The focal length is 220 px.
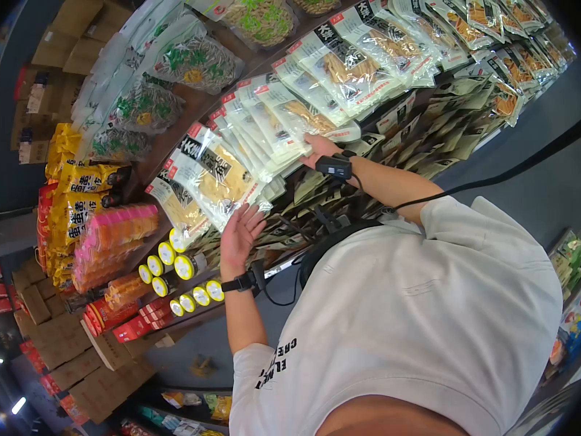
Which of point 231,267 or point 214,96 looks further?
point 214,96

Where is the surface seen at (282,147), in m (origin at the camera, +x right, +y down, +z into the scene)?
(-0.019, -0.169, 0.520)

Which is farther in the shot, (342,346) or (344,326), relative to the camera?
(344,326)

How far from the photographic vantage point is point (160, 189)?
0.735 metres

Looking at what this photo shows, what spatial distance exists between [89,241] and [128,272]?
517 mm

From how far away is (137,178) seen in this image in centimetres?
67.9

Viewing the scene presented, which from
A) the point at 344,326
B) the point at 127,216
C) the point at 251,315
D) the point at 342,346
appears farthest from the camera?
the point at 127,216

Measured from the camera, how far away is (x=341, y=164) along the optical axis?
398 millimetres

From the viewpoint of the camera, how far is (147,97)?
43.7 cm

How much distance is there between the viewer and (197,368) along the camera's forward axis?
1.940 meters

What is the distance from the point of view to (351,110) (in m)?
0.513

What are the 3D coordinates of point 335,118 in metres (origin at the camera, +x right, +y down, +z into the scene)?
(0.118, -0.256, 0.527)

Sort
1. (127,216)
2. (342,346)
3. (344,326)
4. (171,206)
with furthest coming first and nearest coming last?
1. (171,206)
2. (127,216)
3. (344,326)
4. (342,346)

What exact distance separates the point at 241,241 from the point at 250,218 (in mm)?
73

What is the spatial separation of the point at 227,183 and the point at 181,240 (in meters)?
0.330

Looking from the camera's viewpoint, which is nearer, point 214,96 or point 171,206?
point 214,96

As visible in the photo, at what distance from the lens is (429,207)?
0.985 feet

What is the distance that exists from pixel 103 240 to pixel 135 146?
0.326 metres

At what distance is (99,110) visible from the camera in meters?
0.386

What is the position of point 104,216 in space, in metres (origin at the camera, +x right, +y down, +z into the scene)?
(-0.598, -0.007, 0.538)

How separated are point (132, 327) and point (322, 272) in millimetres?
1378

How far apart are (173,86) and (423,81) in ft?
2.470

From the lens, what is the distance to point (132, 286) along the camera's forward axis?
888mm
